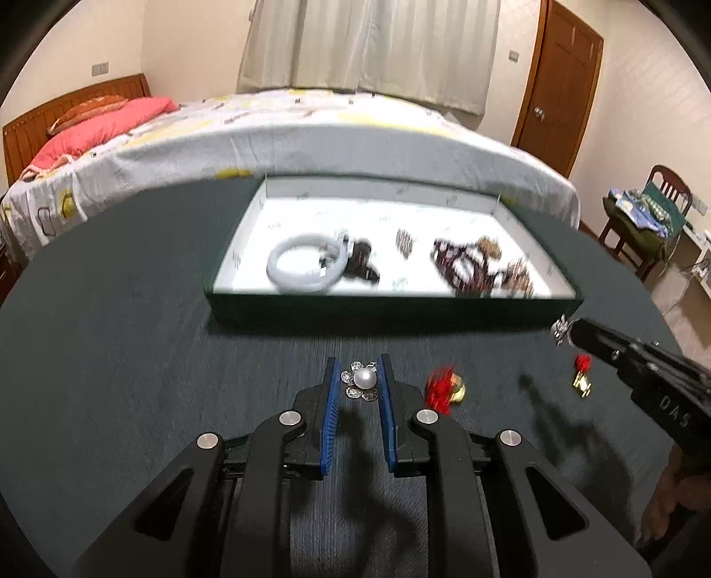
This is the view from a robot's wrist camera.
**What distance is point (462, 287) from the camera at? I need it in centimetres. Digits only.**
23.2

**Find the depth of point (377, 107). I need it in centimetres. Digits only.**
77.6

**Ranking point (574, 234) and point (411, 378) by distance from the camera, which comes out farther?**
point (574, 234)

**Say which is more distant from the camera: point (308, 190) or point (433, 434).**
point (308, 190)

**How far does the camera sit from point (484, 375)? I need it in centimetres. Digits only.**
17.6

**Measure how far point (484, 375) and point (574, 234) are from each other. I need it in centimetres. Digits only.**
49.3

